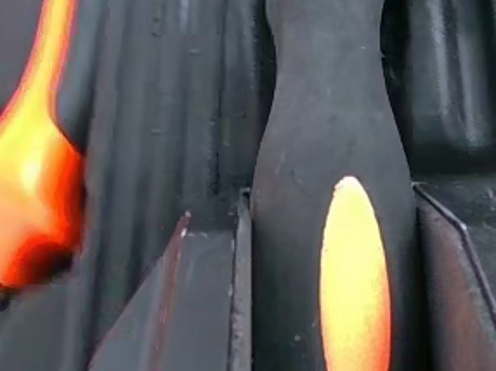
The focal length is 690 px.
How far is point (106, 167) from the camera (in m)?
0.108
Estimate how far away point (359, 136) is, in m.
0.087
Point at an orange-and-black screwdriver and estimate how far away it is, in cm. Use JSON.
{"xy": [335, 276], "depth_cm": 7.9}
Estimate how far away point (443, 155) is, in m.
0.108
